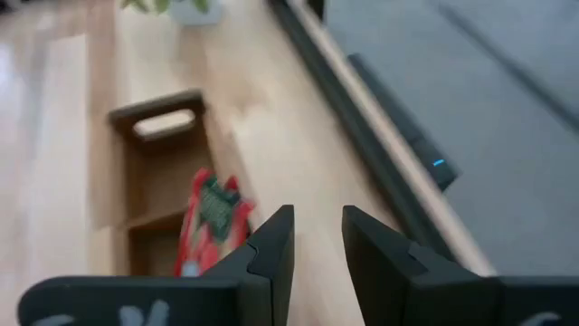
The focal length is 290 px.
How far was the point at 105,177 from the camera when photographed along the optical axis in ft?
0.823

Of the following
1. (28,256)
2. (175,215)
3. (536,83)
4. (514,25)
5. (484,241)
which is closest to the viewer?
(175,215)

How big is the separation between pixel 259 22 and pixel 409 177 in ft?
0.869

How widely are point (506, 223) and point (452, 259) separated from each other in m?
1.164

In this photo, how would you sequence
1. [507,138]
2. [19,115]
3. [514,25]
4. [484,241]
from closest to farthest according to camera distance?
1. [19,115]
2. [484,241]
3. [507,138]
4. [514,25]

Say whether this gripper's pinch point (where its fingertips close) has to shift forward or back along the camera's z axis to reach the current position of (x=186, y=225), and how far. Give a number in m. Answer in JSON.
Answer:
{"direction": "forward", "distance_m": 0.064}

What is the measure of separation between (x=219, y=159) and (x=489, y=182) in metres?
1.327

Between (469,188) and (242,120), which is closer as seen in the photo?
(242,120)

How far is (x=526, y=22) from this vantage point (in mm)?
1759

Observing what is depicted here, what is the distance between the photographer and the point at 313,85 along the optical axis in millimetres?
307

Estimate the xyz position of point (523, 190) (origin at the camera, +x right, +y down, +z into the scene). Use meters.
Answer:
(0.945, 0.104, 1.187)

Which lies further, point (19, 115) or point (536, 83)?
point (536, 83)

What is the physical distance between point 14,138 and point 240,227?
0.278 m

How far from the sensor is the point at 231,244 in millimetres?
139

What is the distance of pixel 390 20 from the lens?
1.753 metres

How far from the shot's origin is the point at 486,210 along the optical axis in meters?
1.138

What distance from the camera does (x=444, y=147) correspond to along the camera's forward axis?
1292mm

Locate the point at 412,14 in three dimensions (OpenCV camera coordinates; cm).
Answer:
(74.6, -91.8, 178.9)

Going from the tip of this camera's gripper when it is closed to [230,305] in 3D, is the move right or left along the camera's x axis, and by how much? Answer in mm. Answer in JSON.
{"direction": "left", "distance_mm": 18}

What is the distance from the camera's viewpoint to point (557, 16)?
1781 mm

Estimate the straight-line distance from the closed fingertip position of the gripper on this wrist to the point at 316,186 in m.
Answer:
0.138

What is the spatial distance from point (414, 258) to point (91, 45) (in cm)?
41.4

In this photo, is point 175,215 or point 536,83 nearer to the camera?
point 175,215

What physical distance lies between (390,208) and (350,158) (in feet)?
0.180

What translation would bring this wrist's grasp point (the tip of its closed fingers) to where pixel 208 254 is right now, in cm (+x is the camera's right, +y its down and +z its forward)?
(-5.3, 2.8, 4.3)

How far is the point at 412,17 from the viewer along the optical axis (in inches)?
69.81

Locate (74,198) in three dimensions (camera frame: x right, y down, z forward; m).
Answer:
(-0.179, 0.028, 0.241)
